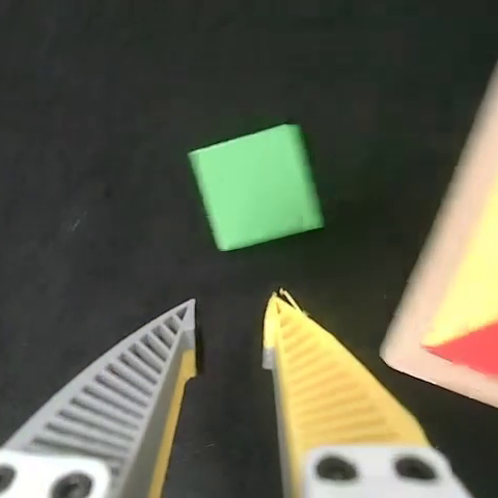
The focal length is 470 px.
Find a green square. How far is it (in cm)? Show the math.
Location: (257, 187)
Opposite edges: (242, 136), (272, 240)
Apparent size = sqrt((272 - 242)**2 + (240 - 136)**2) = 108 px
Actual size ~ 3.5 cm
Distance from the camera = focal length * actual size / apparent size = 470 * 3.5 / 108 = 15.2 cm
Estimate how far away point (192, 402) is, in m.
0.18
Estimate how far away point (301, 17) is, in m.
0.15
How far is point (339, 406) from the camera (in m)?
0.09
